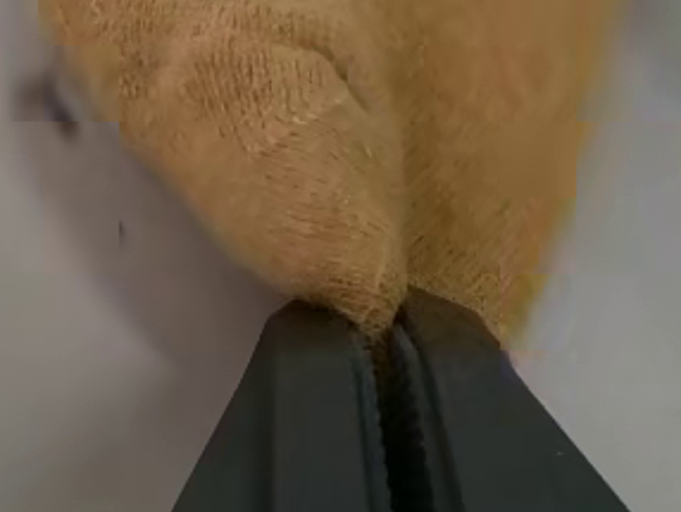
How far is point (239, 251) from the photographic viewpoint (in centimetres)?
9.4

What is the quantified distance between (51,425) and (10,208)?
23 mm

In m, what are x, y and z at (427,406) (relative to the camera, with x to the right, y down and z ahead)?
(0.007, 0.012, 0.074)

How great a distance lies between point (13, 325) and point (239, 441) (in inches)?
1.29

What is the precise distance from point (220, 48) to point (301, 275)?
2.7 centimetres

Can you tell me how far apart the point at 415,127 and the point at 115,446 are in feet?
0.170

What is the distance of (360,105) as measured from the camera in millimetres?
99

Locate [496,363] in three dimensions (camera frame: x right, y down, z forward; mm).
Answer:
(12, 9, 77)

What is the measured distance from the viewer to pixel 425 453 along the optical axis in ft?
0.232

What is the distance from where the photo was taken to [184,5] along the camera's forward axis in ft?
0.334

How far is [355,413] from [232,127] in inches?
1.41

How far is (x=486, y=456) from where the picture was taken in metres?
0.070

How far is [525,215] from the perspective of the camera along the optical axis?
117 millimetres

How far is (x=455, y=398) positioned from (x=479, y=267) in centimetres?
4.0

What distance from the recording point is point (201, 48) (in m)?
0.098

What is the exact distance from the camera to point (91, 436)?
0.291 feet

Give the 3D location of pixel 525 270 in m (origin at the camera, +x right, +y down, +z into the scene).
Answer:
(0.022, 0.002, 0.114)

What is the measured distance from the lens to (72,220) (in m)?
0.096
